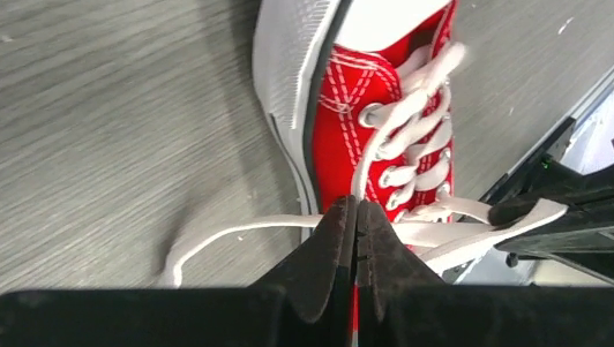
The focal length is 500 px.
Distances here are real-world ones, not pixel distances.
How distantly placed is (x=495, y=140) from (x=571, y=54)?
0.14 metres

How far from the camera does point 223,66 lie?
0.17 metres

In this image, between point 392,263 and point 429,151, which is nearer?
point 392,263

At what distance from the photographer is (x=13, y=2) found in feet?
0.39

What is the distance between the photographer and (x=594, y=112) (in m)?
0.66

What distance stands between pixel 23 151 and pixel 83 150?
0.052ft

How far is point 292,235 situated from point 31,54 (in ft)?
0.51

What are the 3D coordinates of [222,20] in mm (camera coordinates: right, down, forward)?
(-27, -49, 161)

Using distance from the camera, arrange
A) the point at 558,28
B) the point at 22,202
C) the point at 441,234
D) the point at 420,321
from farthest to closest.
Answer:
1. the point at 558,28
2. the point at 441,234
3. the point at 22,202
4. the point at 420,321

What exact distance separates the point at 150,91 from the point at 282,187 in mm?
88

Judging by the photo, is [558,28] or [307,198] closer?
[307,198]

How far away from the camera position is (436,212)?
20.8 cm

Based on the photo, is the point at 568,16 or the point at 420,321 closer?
the point at 420,321

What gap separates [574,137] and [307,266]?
2.131 ft

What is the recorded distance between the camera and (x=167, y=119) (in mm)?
167

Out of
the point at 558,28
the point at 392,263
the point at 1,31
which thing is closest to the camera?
the point at 392,263

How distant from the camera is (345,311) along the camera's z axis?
7.4 centimetres

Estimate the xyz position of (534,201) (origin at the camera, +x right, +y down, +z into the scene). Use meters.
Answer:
(0.080, 0.010, 0.167)

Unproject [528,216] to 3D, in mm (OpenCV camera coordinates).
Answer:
(76, 15, 164)

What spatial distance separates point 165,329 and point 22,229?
0.14 m

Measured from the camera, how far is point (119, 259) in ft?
0.60

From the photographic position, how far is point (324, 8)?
0.452 feet

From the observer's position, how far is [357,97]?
0.16m
